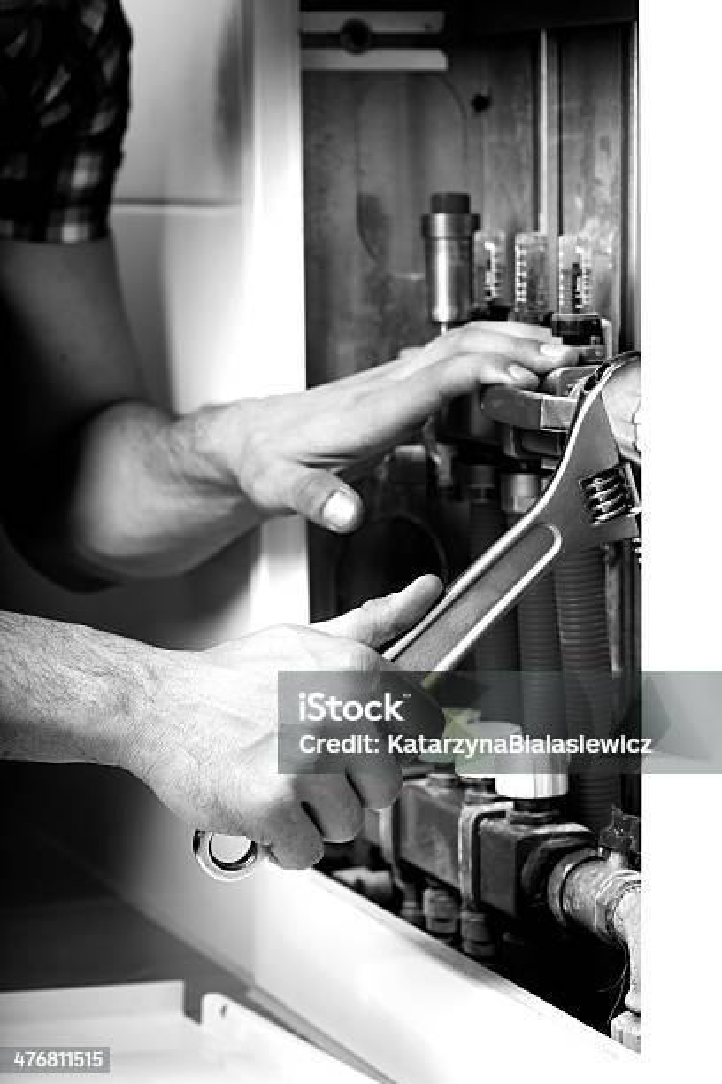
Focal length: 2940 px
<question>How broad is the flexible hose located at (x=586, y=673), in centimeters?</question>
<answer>About 2.2 cm, judging by the image.</answer>
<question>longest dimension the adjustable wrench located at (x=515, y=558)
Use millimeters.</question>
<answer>My estimate is 317 mm.</answer>
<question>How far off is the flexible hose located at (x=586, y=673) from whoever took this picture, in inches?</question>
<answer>59.2 in from the camera.</answer>
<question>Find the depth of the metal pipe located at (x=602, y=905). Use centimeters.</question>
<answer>142.5 cm or so.</answer>
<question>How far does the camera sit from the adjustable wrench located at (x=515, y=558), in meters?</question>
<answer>Depth: 1.403 m.</answer>
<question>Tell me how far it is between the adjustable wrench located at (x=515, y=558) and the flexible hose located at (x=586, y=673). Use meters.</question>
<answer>Just about 0.124 m.</answer>
